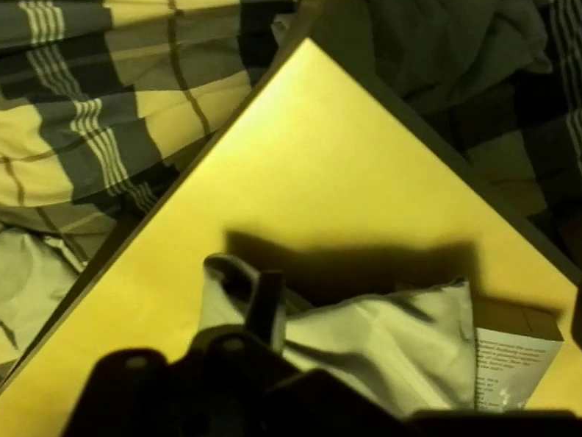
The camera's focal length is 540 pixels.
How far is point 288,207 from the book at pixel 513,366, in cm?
16.7 cm
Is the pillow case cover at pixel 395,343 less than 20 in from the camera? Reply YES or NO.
YES.
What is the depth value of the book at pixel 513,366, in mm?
That's 317 mm.
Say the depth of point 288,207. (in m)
Roughly 0.316 m from the viewpoint.
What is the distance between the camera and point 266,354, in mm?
Approximately 113 mm.
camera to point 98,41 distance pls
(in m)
Somewhere near 0.663 m.
